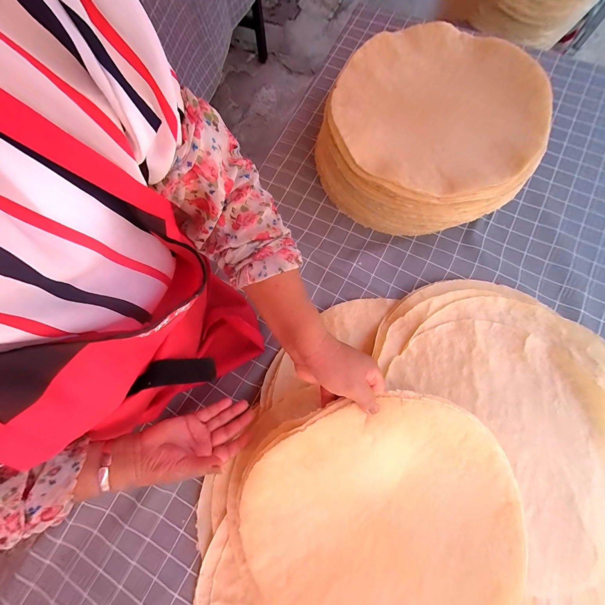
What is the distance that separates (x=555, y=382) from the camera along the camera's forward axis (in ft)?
1.468

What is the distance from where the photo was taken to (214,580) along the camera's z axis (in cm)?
41.0

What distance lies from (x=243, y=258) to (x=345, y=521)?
376 mm

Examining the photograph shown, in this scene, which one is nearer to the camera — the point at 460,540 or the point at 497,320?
the point at 460,540

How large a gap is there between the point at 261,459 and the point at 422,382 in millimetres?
263

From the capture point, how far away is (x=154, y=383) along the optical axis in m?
0.330

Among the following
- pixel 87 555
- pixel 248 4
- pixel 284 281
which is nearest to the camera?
pixel 284 281

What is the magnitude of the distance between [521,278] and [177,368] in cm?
60.1

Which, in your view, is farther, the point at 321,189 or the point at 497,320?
the point at 321,189

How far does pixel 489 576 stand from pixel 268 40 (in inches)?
92.58

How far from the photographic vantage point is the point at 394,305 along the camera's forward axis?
1.654 feet

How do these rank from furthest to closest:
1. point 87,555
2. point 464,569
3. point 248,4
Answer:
point 248,4 → point 87,555 → point 464,569

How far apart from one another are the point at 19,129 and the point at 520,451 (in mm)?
615

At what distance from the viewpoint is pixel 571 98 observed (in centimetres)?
63.9

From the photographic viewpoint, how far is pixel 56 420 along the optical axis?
210 mm

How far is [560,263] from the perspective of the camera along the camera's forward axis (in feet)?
1.732

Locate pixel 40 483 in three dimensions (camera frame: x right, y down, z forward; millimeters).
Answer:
(-268, 185, 287)

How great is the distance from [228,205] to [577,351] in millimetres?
574

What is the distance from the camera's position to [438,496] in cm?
37.1

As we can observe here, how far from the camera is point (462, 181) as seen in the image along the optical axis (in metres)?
0.447

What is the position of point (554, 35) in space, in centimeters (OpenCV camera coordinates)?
(79.2, -83.8, 88.0)

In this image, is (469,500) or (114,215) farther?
(469,500)

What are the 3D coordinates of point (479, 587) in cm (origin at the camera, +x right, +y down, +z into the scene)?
(22.5, 36.2, 35.6)
